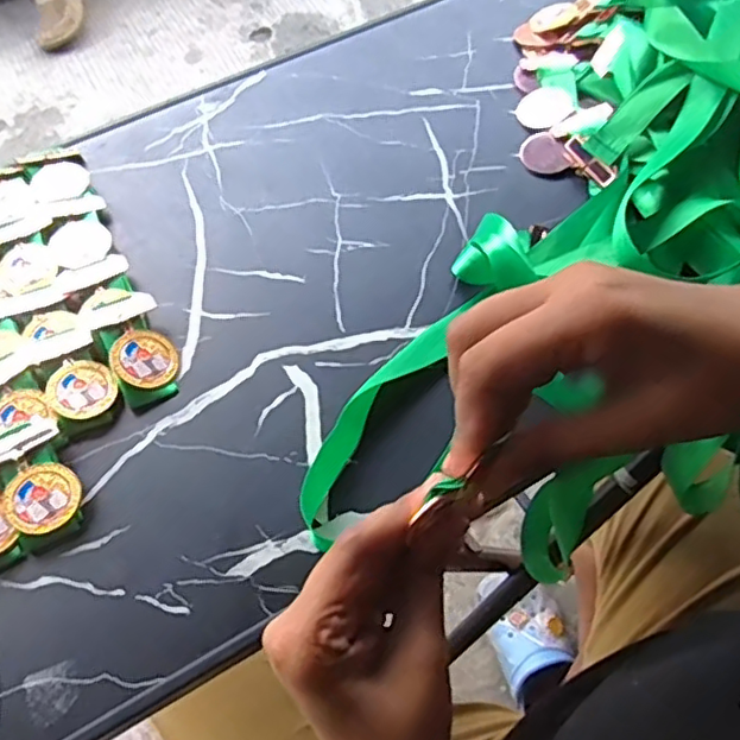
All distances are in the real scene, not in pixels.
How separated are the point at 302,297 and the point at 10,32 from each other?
6.363 ft

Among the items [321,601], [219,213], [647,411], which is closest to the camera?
[647,411]

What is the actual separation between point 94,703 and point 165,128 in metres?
0.39

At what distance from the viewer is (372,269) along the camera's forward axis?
1.507 feet

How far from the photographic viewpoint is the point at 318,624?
0.26 m

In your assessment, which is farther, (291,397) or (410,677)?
(291,397)

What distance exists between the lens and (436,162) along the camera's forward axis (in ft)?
1.65

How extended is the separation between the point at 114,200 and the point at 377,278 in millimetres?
199

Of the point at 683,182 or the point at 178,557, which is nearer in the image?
the point at 178,557

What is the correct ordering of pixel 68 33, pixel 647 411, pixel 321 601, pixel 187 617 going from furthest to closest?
pixel 68 33 > pixel 187 617 > pixel 321 601 > pixel 647 411

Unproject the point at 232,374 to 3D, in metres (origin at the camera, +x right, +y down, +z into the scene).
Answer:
(-0.082, 0.003, 0.423)

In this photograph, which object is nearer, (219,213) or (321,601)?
(321,601)

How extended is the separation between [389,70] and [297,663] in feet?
1.51

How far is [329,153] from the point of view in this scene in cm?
51.5

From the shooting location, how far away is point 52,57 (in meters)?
1.86

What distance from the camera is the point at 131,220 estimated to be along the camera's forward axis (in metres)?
0.49

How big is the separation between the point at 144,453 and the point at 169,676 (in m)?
0.12

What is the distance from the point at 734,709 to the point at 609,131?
1.189 feet

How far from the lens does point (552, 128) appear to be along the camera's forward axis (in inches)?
19.89

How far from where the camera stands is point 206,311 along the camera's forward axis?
447 millimetres

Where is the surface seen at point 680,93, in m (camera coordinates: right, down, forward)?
(0.205, -0.183, 0.461)

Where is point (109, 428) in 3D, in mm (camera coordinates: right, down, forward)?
(-149, 33, 408)

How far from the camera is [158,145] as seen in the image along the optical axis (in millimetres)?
526
